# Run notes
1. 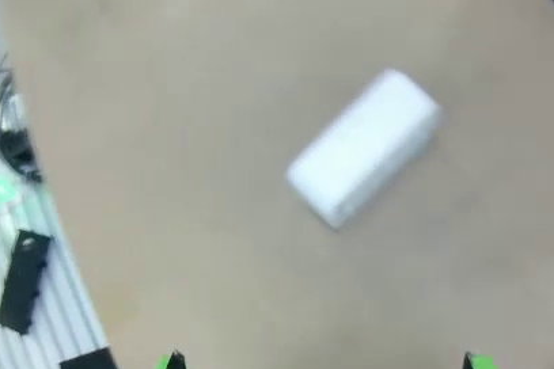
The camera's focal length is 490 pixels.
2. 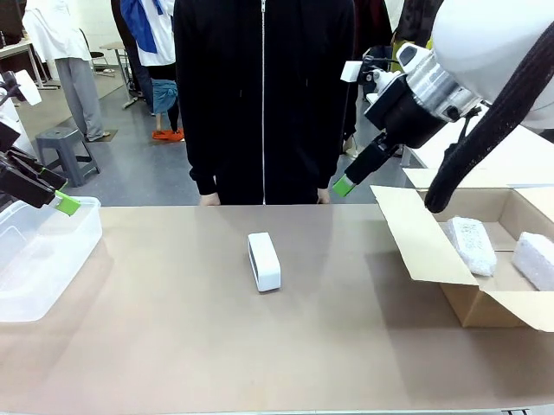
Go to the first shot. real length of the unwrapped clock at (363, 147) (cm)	13.3
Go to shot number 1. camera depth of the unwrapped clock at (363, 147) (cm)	38.3
